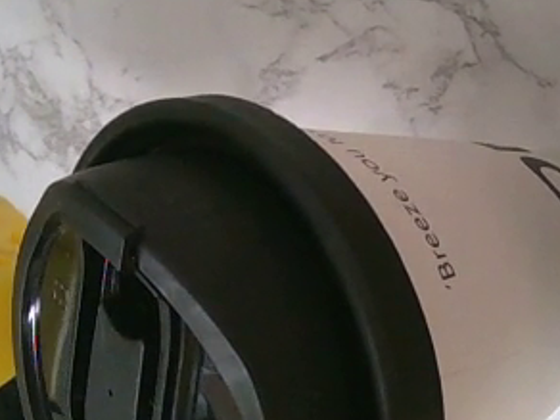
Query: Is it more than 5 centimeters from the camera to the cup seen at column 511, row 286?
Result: Yes.
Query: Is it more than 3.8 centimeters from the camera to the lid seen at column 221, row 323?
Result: Yes.
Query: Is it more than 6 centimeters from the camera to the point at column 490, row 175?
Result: Yes.
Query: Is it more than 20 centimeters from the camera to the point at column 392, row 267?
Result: No.
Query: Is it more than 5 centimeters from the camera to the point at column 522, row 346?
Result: Yes.
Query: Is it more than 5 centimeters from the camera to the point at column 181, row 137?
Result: Yes.
